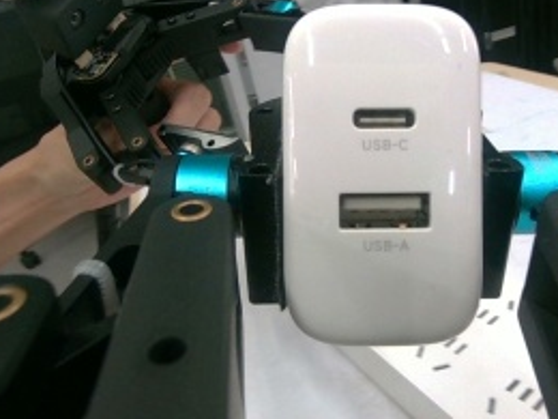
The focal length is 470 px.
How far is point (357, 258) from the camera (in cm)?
7.7
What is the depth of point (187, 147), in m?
0.195
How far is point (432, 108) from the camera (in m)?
0.077
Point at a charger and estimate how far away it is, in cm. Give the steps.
Pixel: (383, 170)
Edges: (382, 5), (382, 344)
Size in the image = 344 - 5 = 339 px
Real size: about 5.7 cm
Distance = focal length * real size / size in the image = 470 * 5.7 / 339 = 7.9 cm
